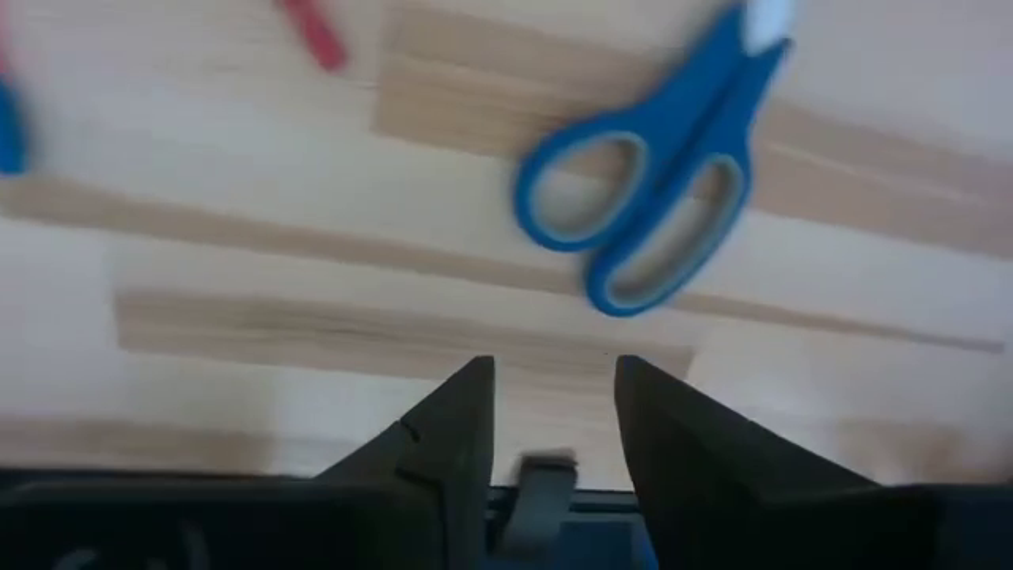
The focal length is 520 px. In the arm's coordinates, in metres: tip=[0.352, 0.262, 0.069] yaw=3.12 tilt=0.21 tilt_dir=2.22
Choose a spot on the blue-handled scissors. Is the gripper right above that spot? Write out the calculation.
Blue-handled scissors: at (649, 189)
Going straight down, the gripper lands at: (509, 231)
Error right in the picture ≈ 0.045 m
Error up in the picture ≈ 0.015 m
Picture right, in the arm's axes = (cos(yaw), sin(yaw)) = (cos(3.12), sin(3.12)) = (-1.000, 0.022)
Picture up, in the arm's axes = (-sin(yaw), cos(yaw)) = (-0.022, -1.000)
Move = error right × picture right + error up × picture up = 0.045 × (-1.000, 0.022) + 0.015 × (-0.022, -1.000) = (-0.045, -0.014) m
Goal = tip + move = (0.352, 0.262) + (-0.045, -0.014) = (0.307, 0.248) m
Length of the move = √((-0.045)² + (-0.014)²) = 0.047 m
Lined up (within 0.02 m)? 0.047 ≥ 0.02, so no
